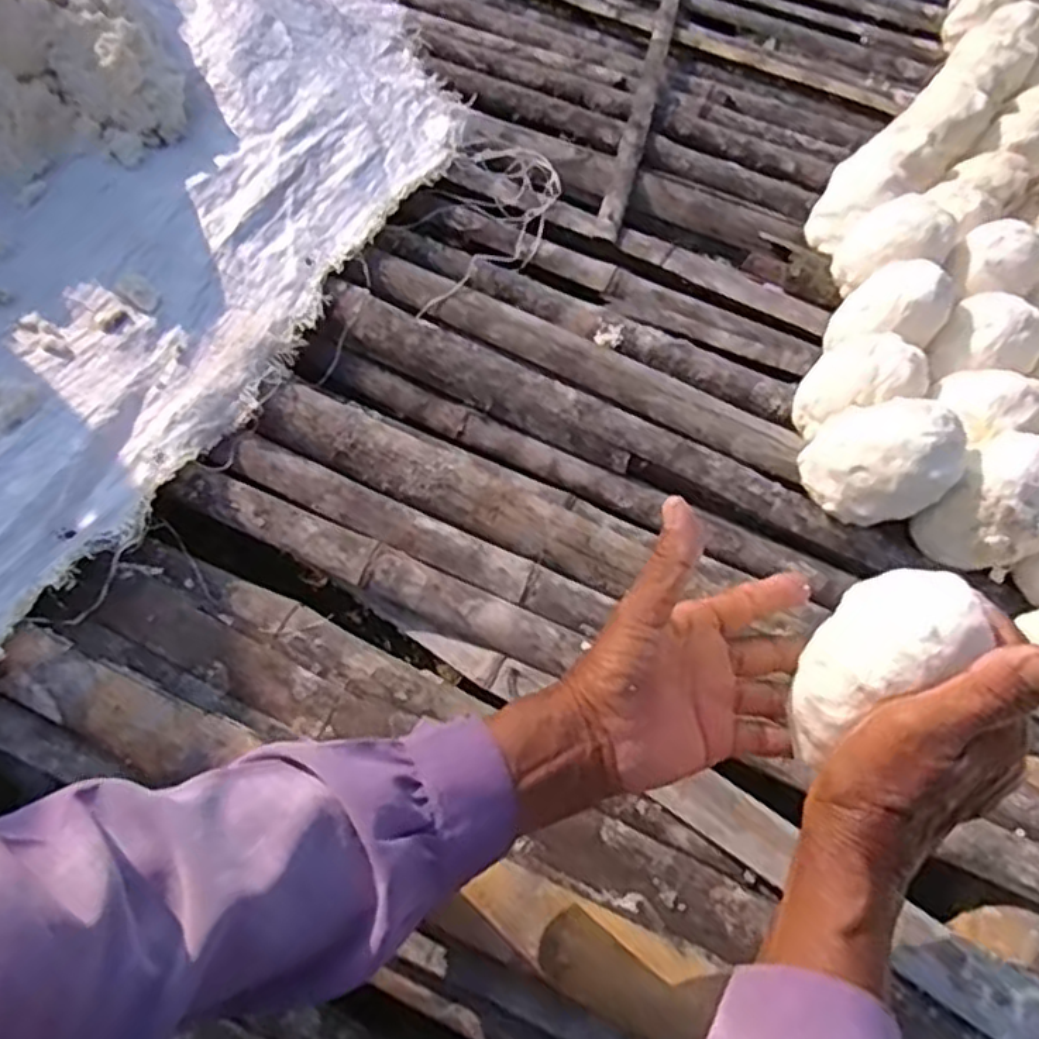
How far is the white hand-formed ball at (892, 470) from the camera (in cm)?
64.1
